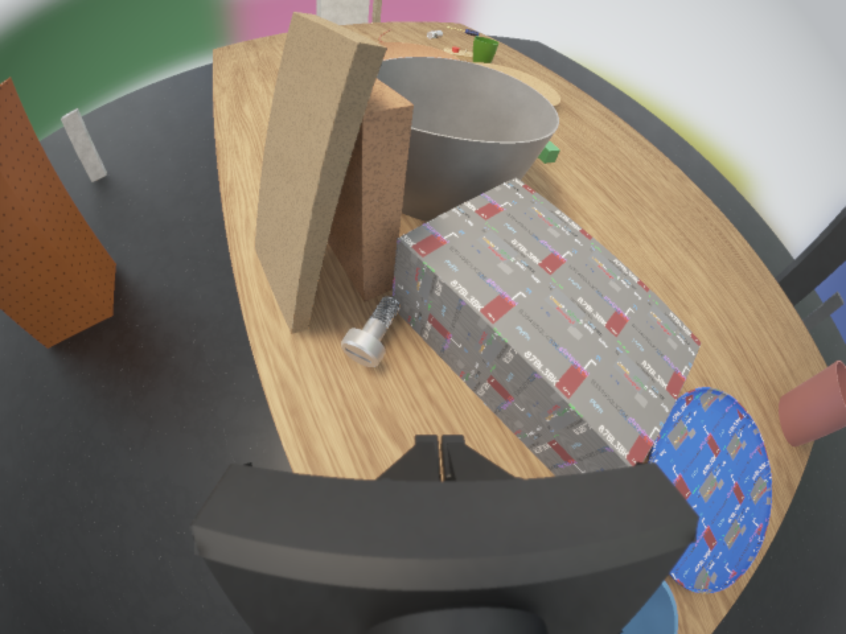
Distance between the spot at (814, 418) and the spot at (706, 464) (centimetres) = 23.5
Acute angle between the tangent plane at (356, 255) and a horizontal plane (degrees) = 90
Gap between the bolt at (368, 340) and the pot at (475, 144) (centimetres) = 12.8
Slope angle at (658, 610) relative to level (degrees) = 87
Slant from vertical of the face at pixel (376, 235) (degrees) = 0
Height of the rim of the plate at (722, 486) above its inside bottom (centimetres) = 1.5
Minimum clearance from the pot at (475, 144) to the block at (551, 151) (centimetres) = 9.4
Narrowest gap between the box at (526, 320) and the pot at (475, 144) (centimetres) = 1.4
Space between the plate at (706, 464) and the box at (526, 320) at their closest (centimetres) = 3.8
